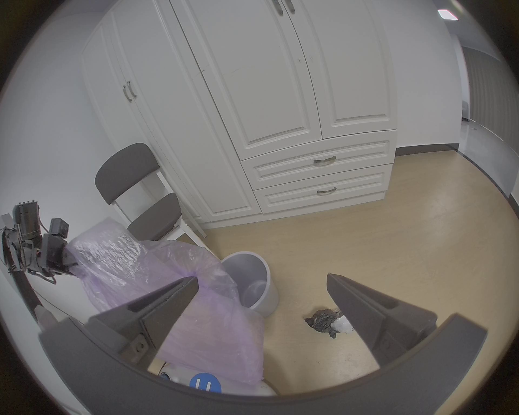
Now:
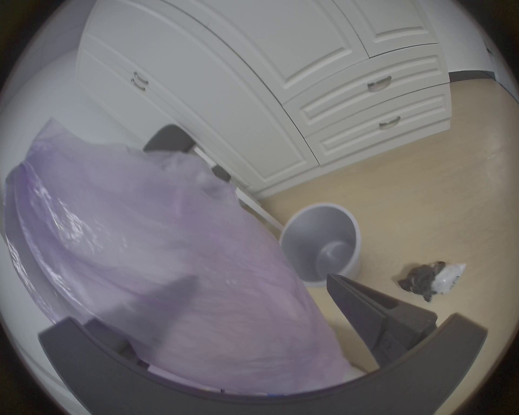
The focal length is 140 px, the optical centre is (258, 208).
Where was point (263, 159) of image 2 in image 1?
[215, 198]
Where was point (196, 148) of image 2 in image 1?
[159, 173]
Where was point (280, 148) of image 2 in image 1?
[232, 193]
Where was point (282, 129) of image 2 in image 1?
[236, 179]
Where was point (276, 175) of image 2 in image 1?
[224, 213]
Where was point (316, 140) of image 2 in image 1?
[262, 194]
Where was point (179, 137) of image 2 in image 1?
[147, 158]
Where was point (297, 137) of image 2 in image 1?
[247, 188]
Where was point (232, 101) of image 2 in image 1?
[201, 145]
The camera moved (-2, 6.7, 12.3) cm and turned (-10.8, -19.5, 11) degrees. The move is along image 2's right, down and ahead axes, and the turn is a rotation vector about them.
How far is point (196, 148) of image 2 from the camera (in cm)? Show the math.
Same point in image 1: (159, 173)
Lens distortion: too large to triangulate
Depth by eye ~ 69.5 cm
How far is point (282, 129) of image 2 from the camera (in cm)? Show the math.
Same point in image 1: (236, 179)
Lens distortion: too large to triangulate
Depth by eye ~ 58.5 cm
